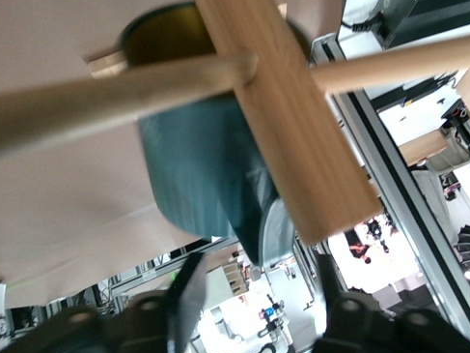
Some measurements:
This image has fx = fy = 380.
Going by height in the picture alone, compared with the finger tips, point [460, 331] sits lower.
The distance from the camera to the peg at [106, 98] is 68 millimetres.
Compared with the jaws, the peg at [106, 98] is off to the left.
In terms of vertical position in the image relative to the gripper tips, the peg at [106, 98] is further up.
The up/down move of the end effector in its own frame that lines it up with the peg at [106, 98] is 79 millimetres up.
